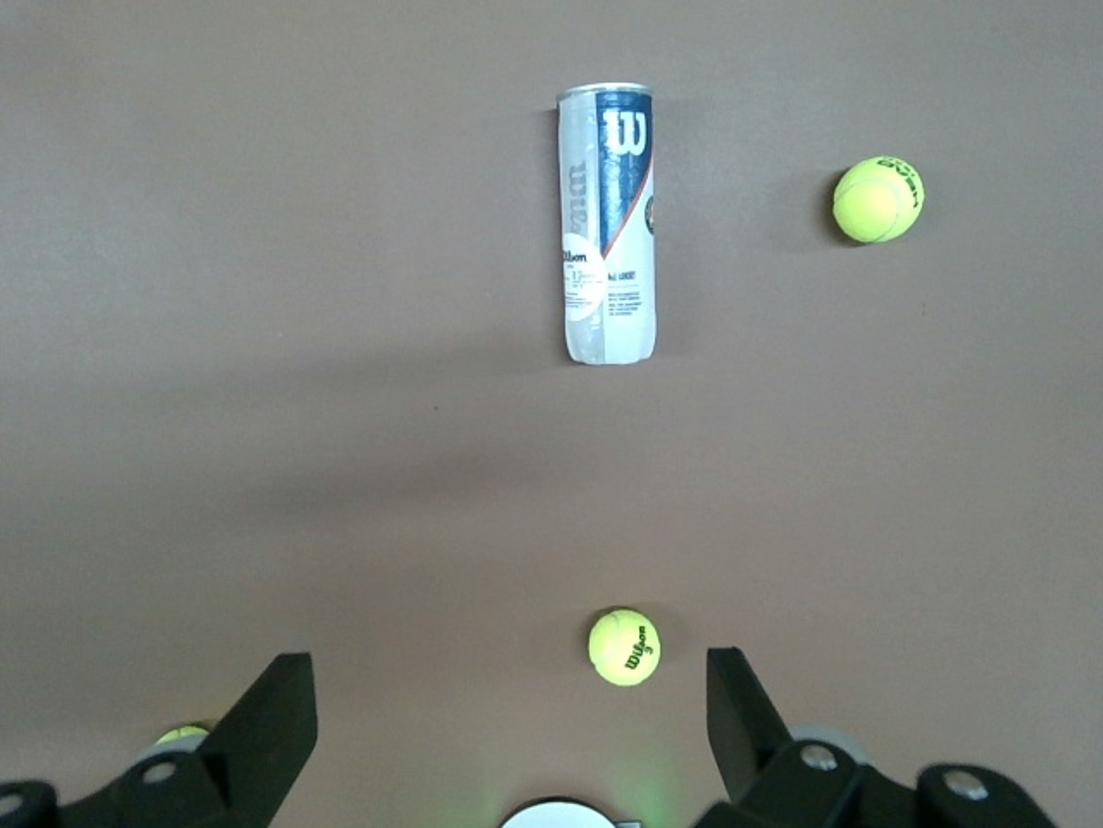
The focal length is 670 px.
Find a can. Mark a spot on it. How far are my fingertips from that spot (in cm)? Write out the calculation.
Where the fingertips would meet: pixel (511, 659), depth: about 16.4 cm
Can: pixel (607, 181), depth: about 50.1 cm
Ahead = object depth - fingertip depth = 50.1 - 16.4 = 33.7 cm
Right of the fingertips: about 5.0 cm
Down from the fingertips: about -23.6 cm
Total distance = sqrt(ahead^2 + right^2 + down^2) = sqrt(33.7^2 + 5.0^2 + (-23.6)^2) = 41.4 cm
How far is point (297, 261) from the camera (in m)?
0.584
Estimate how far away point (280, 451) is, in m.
0.627
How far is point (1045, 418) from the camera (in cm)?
62.1
